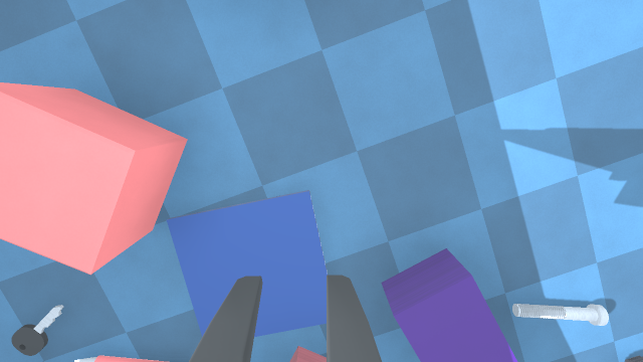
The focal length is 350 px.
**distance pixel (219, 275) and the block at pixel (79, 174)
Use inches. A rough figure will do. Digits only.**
4

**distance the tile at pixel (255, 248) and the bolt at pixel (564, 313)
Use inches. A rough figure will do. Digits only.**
8

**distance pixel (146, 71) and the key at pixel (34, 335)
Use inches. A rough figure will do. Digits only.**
7

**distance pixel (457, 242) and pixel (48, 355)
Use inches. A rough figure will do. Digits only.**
11

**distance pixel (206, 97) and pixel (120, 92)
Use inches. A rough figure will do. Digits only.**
2

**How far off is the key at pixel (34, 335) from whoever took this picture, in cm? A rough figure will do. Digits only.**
22

